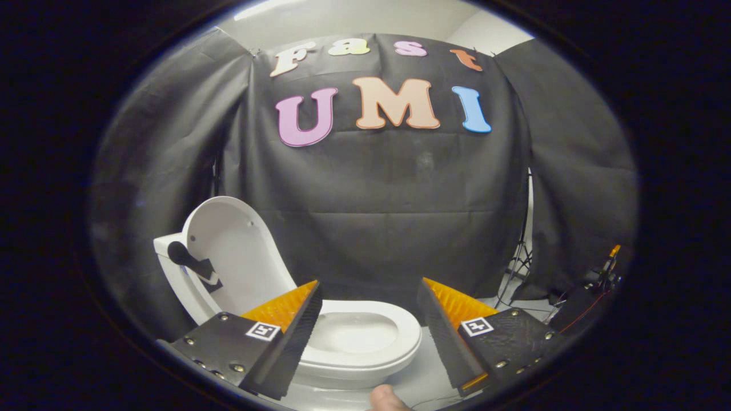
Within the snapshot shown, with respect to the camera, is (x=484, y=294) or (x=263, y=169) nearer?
(x=263, y=169)

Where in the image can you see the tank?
(165, 248)

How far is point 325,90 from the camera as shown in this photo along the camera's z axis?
0.702 metres

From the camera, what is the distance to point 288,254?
783 millimetres

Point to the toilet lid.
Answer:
[228, 251]

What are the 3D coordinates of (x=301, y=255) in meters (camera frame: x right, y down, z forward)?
(-0.307, 0.218, 0.779)

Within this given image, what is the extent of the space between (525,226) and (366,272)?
2.953ft

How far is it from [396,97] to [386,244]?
740mm

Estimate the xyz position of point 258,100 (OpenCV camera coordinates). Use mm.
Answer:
(-622, -725, 720)

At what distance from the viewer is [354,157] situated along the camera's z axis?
2.404 ft

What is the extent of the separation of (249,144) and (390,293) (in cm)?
105.9

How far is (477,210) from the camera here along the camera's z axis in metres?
0.697

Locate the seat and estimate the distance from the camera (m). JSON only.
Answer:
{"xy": [365, 342], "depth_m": 0.403}

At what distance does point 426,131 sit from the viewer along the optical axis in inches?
27.59

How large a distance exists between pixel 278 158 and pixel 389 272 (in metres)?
0.754

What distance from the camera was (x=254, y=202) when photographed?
29.72 inches

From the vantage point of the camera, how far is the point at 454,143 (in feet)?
2.286

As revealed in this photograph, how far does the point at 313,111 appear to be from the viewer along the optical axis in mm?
727

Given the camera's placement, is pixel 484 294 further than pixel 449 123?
Yes

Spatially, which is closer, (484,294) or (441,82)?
(441,82)
